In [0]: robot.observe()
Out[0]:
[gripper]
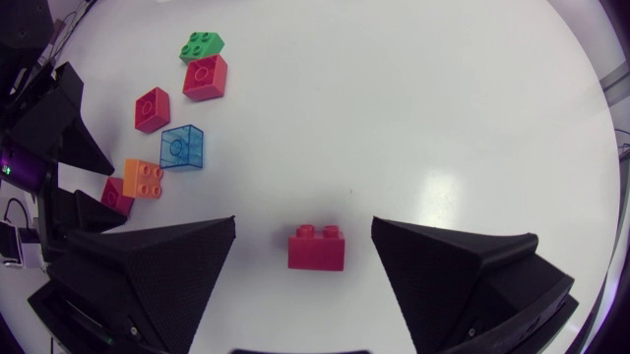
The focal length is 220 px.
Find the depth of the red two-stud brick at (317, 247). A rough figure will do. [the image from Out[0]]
Somewhere near 12 cm.
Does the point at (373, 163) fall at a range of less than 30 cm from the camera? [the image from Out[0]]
yes
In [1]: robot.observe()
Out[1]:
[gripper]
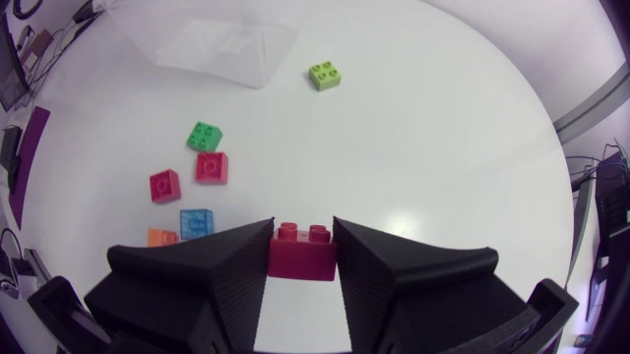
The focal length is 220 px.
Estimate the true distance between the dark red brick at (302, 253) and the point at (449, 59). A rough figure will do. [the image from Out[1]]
Around 43 cm.
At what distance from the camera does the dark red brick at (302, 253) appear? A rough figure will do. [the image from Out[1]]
I'd say 9 cm.
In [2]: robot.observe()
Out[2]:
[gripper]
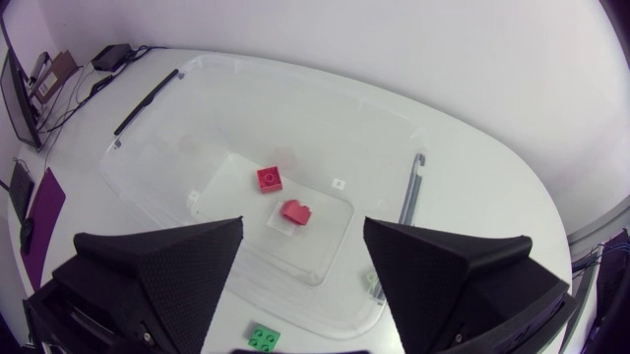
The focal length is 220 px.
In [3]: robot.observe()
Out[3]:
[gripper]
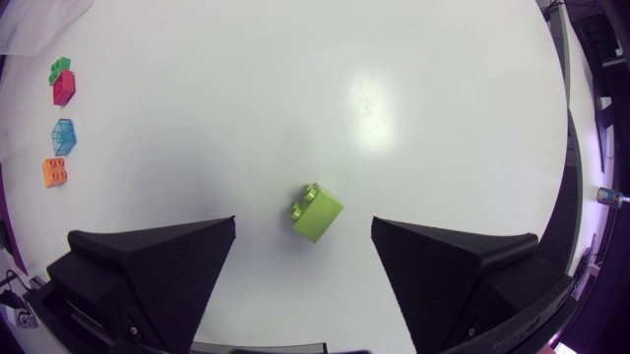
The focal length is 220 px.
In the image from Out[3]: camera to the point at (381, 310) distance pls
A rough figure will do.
It's roughly 19 cm from the lens.
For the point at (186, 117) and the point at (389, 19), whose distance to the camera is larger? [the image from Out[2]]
The point at (389, 19) is the farther one.
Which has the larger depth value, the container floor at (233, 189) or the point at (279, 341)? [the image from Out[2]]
The container floor at (233, 189) is further away.
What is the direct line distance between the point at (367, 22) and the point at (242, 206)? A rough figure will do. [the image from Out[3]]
The distance is about 19 cm.
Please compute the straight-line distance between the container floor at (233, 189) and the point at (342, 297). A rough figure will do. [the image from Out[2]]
The distance is about 23 cm.
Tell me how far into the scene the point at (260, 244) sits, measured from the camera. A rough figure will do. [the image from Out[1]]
Looks like 8 cm.
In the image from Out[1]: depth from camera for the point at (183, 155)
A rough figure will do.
Close to 25 cm.
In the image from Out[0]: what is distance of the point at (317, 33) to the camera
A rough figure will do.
It's about 18 cm away.
